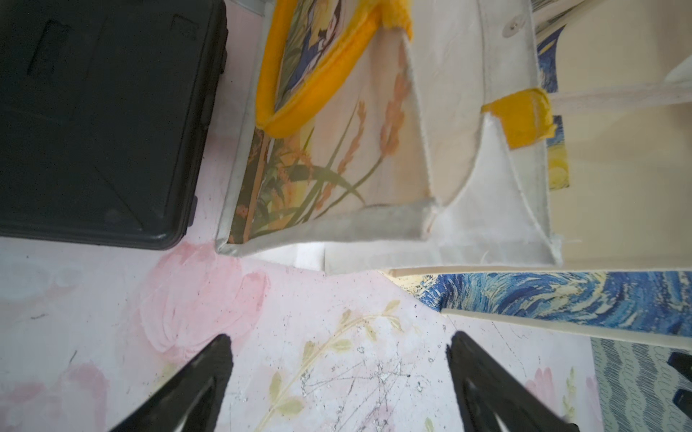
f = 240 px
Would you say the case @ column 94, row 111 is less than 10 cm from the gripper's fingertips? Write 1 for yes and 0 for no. 0
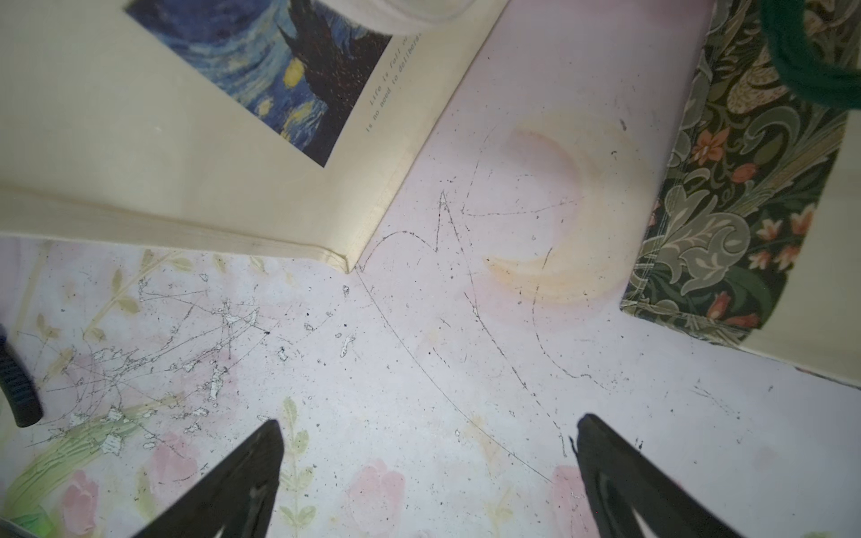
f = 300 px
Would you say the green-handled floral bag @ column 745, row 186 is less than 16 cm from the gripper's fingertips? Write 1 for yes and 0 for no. 0
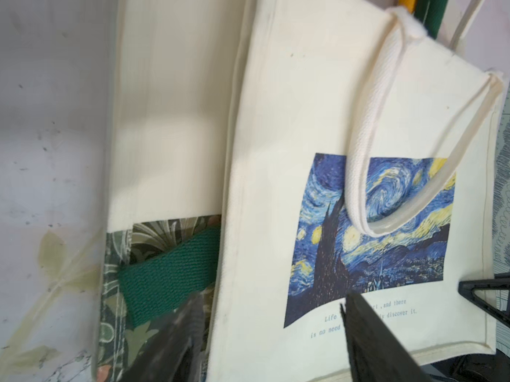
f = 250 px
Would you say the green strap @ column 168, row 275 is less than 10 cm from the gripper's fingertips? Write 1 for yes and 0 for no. 1
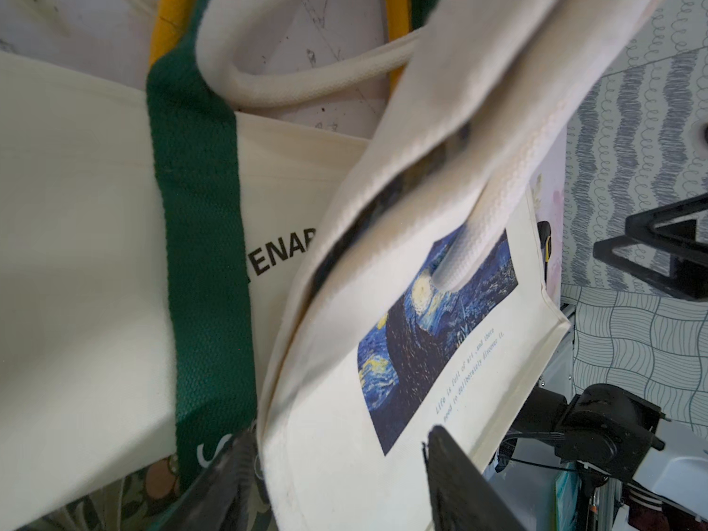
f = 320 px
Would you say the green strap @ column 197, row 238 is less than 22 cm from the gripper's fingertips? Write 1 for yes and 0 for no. 1
